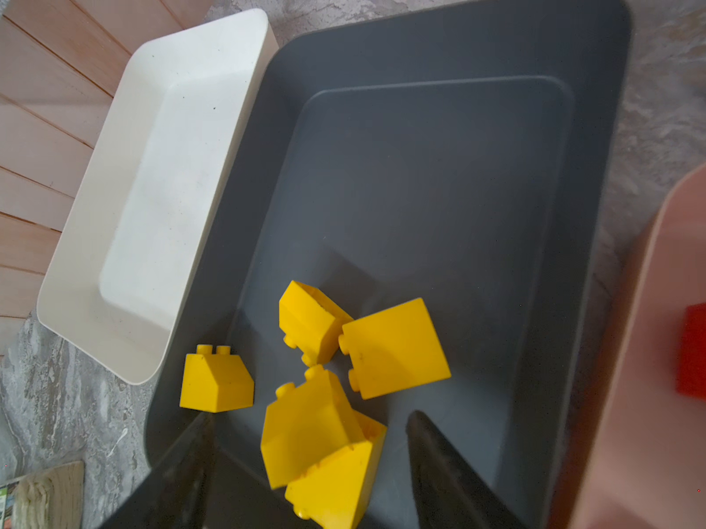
Looking at this image, which object is closer to the gripper's fingertips: the dark grey tray at pixel <416, 175> or the yellow lego at pixel <313, 318>?
Answer:
the yellow lego
Comparing the pink tray at pixel <658, 469> with the white tray at pixel <119, 274>, which one lies closer to the fingertips of the gripper?
Answer:
the pink tray
